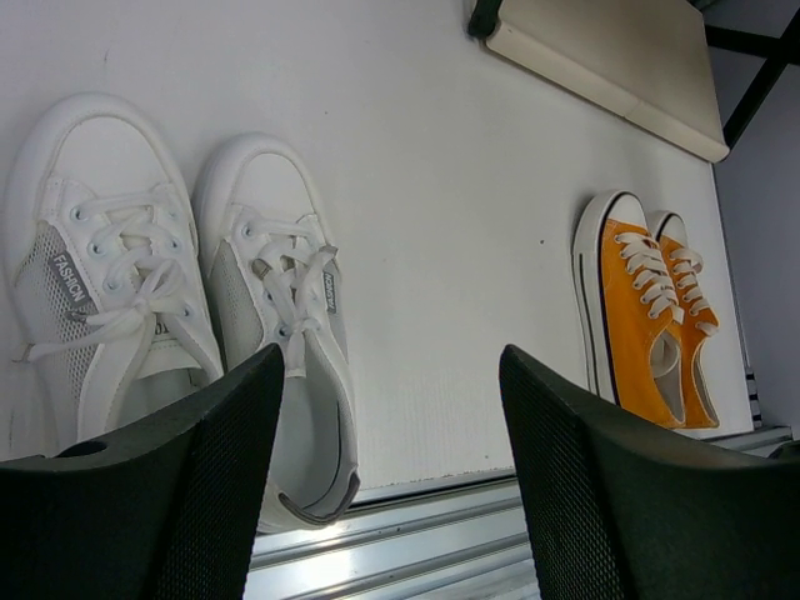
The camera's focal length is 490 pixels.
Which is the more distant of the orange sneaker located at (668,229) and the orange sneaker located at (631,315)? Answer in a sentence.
It's the orange sneaker located at (668,229).

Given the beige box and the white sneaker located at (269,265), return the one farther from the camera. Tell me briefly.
the beige box

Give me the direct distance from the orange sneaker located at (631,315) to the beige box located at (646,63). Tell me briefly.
roughly 0.360 metres

